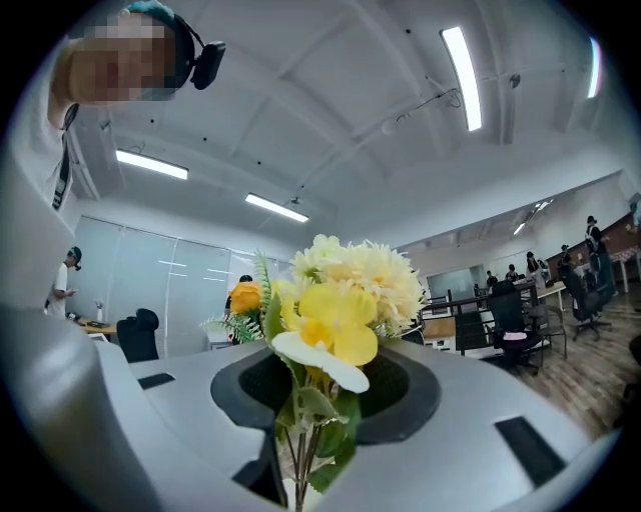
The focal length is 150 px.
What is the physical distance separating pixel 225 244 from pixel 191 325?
6.211 feet

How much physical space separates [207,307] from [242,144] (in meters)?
3.273

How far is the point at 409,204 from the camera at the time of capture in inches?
118.06

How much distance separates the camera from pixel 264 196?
3.458 m

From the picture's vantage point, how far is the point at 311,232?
5.083 meters

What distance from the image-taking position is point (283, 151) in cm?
260.1

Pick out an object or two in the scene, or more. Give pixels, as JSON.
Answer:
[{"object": "blooms", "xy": [336, 291]}, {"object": "stems", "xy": [297, 444]}]

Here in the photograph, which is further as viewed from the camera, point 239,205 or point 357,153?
point 239,205

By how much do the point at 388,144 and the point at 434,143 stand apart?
1004 millimetres

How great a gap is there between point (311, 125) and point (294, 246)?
318.1cm

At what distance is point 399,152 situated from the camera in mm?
2655

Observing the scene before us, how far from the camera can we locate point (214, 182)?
2685mm

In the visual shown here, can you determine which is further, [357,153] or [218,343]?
[357,153]

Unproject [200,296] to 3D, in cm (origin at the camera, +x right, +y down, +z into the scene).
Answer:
(-247.3, 76.5, 253.0)

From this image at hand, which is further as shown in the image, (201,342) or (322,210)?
(322,210)

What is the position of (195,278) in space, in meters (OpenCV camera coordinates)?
(-2.604, 0.406, 2.552)

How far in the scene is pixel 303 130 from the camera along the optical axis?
7.403 ft

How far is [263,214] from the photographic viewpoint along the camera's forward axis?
396.7cm
